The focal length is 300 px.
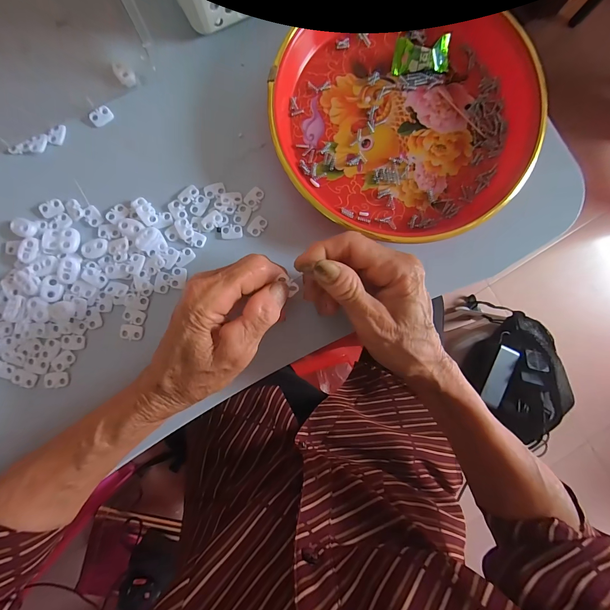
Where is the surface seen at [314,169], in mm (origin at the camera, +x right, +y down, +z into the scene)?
(8, -118, 259)

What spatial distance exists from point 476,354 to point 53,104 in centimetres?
77.1

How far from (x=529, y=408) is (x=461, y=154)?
57.5cm

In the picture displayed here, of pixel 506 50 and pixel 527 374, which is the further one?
pixel 527 374

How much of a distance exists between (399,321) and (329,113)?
199 mm

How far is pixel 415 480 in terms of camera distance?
0.370 metres

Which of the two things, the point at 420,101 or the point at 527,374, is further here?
the point at 527,374

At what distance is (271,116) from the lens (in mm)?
238

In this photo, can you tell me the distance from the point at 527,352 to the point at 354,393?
17.00 inches

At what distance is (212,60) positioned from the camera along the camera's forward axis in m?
0.265

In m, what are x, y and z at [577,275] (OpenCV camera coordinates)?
(0.970, -0.103, 1.058)

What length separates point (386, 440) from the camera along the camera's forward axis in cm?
38.5

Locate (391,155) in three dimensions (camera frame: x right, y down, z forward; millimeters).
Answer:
(76, -132, 262)

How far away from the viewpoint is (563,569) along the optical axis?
8.45 inches

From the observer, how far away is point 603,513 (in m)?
0.937

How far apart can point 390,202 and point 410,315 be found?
4.65 inches

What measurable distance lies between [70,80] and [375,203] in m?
0.283

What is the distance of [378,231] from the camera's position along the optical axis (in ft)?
0.847

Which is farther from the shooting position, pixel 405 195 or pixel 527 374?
pixel 527 374

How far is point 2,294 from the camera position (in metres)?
0.245

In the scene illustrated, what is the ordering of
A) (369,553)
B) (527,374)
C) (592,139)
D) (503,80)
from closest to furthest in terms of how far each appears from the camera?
1. (369,553)
2. (503,80)
3. (527,374)
4. (592,139)

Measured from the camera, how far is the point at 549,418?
585 millimetres

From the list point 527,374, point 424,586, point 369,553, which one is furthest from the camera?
point 527,374
